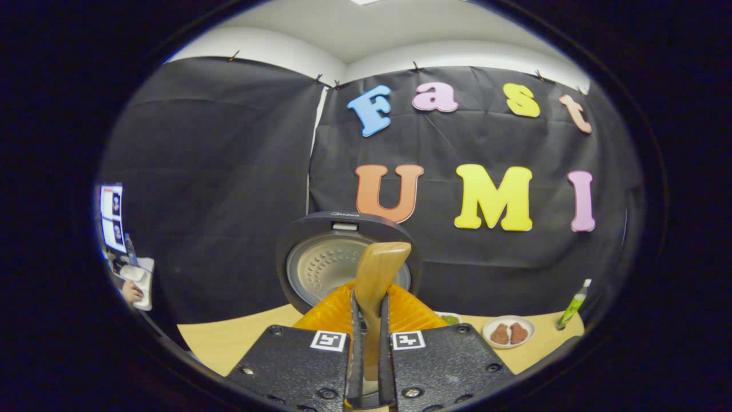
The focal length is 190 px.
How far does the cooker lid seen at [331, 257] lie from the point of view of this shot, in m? Around 0.242 m.
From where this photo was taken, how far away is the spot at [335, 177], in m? Around 0.886 m.
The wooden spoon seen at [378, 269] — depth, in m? Around 0.099 m.
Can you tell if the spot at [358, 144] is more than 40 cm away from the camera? Yes.
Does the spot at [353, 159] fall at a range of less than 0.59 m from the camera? No.
